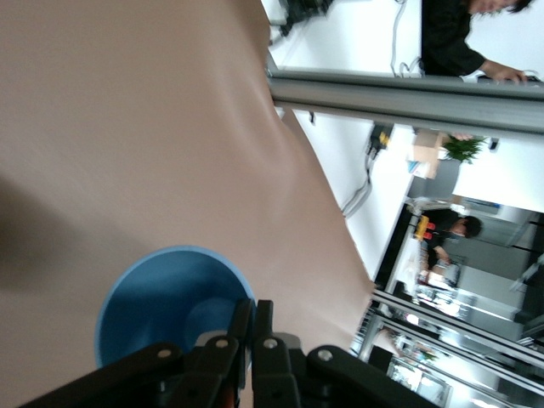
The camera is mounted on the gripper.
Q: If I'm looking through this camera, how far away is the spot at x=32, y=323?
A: approximately 269 millimeters
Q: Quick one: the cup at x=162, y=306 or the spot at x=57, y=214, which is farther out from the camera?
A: the spot at x=57, y=214
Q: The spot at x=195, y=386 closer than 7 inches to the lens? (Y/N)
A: Y
